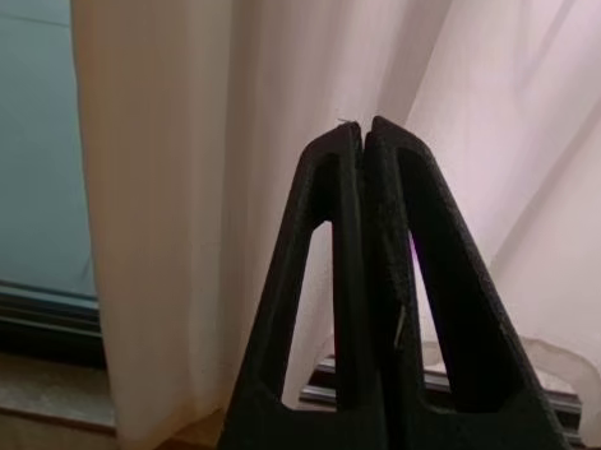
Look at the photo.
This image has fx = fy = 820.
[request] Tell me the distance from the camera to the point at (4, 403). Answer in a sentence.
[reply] Its depth is about 113.5 centimetres.
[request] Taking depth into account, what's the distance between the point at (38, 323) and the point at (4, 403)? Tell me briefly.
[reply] Close to 11.6 centimetres.
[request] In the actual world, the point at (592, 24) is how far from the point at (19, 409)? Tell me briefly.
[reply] Around 89.8 centimetres.
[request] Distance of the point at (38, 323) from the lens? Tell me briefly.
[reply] 115.3 centimetres.
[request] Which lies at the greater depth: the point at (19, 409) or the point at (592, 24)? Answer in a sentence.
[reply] The point at (19, 409) is the farther one.
